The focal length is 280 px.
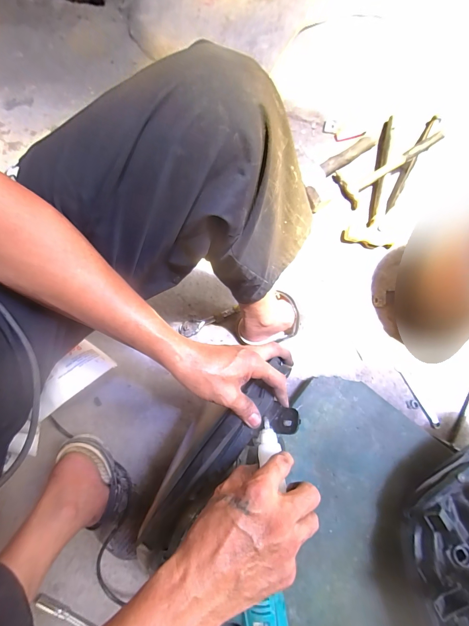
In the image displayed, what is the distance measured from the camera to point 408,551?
48.2cm

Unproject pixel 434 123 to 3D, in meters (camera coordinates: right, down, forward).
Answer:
(0.519, -0.492, 0.737)

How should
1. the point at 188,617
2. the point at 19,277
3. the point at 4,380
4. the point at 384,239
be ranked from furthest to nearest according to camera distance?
the point at 384,239 > the point at 4,380 > the point at 19,277 > the point at 188,617

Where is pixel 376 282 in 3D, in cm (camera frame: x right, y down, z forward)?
(33.8, -7.2, 67.5)

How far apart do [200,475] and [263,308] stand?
0.940 ft

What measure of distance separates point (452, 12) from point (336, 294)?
96.7 centimetres

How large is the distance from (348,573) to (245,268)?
0.600 metres

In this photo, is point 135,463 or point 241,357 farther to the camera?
point 135,463

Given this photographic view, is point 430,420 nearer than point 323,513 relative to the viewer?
No

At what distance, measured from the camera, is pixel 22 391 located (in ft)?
1.091

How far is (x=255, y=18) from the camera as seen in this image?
0.768 m

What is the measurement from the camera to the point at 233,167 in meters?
0.251

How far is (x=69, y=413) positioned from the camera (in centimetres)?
60.6

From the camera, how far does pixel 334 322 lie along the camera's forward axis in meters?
0.648

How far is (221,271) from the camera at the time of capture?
399mm

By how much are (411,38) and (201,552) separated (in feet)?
4.564

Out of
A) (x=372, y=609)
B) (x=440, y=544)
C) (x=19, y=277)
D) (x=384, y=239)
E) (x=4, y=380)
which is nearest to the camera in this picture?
(x=19, y=277)

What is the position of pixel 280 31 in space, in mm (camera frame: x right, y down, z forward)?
(126, -761, 768)

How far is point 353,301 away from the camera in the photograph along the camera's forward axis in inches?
26.22

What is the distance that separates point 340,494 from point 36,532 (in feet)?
1.687

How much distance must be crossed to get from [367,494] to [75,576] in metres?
0.587

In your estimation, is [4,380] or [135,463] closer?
[4,380]

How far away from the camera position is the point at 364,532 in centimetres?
53.7
